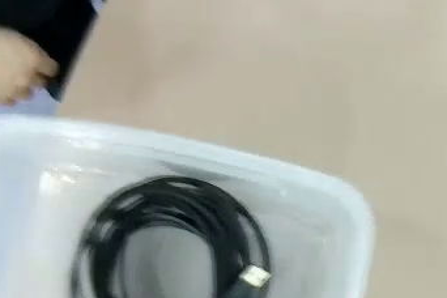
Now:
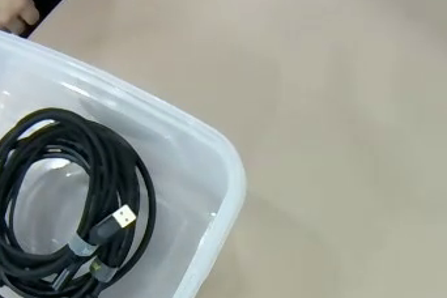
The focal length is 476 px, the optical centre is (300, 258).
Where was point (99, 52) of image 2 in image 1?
[148, 97]
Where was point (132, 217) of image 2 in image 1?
[265, 276]
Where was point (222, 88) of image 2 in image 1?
[290, 104]
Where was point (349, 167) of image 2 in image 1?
[437, 155]
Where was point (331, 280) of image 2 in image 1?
[446, 268]
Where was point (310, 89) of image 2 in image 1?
[378, 84]
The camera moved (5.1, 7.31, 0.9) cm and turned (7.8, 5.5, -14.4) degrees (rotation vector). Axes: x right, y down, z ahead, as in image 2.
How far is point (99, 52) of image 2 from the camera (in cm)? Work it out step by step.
In image 1: (148, 97)
Lens distortion: too large to triangulate
Estimated depth ≈ 41.9 cm
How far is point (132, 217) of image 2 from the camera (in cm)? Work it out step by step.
In image 1: (265, 276)
Lens distortion: too large to triangulate
Estimated depth ≈ 31.6 cm
